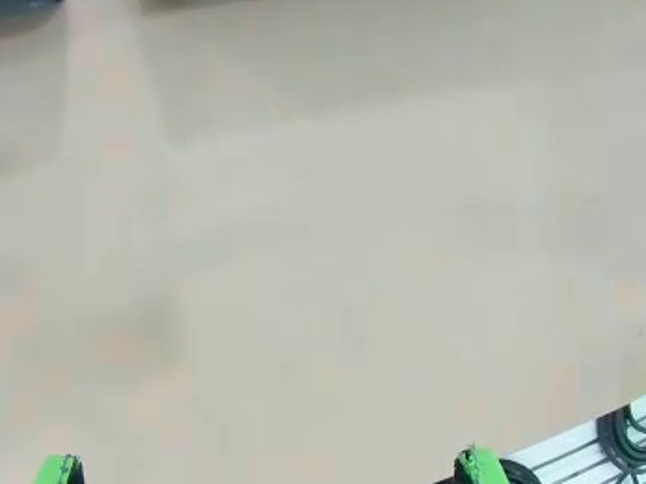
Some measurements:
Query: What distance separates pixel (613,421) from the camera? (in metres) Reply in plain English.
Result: The estimated depth of pixel (613,421) from the camera is 0.64 m.
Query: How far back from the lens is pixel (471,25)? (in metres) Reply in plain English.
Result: The z-distance from the camera to pixel (471,25) is 0.39 m.
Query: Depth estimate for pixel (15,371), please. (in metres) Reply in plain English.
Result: From the viewpoint of this photo, pixel (15,371) is 0.33 m away.
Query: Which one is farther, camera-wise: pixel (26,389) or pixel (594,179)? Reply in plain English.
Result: Between pixel (26,389) and pixel (594,179), the greater distance from the camera belongs to pixel (594,179).
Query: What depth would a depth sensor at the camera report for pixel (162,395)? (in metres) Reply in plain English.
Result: The estimated depth of pixel (162,395) from the camera is 0.35 m.
